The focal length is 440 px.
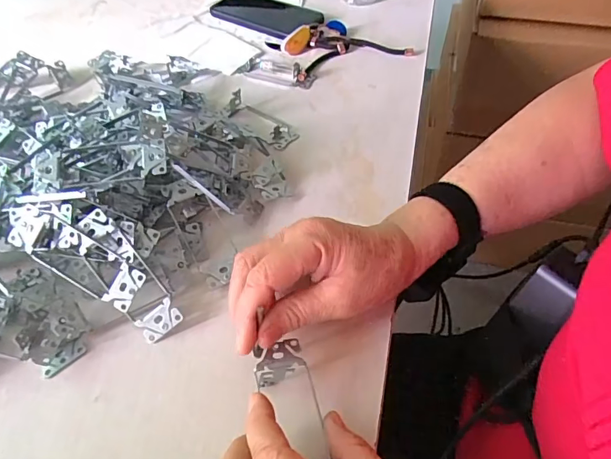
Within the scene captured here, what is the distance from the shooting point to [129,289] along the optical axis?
323 mm

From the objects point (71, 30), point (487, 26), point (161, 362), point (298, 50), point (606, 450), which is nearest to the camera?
point (606, 450)

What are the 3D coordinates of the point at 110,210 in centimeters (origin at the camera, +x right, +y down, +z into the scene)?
(-16.9, -1.7, 37.5)

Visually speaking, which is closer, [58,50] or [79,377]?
[79,377]

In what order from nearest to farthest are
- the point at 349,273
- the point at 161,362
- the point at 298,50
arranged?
the point at 349,273 < the point at 161,362 < the point at 298,50

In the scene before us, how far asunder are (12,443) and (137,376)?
8.7cm

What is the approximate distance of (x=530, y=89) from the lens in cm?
80.8

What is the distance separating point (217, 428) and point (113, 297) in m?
0.123

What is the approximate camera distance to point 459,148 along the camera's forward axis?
913mm

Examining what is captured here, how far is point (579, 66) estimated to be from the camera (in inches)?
30.33

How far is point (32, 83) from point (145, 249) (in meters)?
0.351

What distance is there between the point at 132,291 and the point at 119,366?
0.056 metres

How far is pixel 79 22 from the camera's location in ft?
2.204

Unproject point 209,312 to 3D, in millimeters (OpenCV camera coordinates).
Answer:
(-77, 66, 346)

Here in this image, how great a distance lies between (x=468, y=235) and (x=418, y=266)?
58mm

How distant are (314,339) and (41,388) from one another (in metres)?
0.201

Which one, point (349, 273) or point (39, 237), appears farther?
point (39, 237)

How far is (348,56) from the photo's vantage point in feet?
1.870

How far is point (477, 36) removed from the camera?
74.3 centimetres

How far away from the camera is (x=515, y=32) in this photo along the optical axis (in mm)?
744

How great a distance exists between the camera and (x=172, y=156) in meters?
0.368

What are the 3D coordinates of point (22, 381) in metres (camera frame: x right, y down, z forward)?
(-0.205, 0.111, 0.310)

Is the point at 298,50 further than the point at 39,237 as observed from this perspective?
Yes
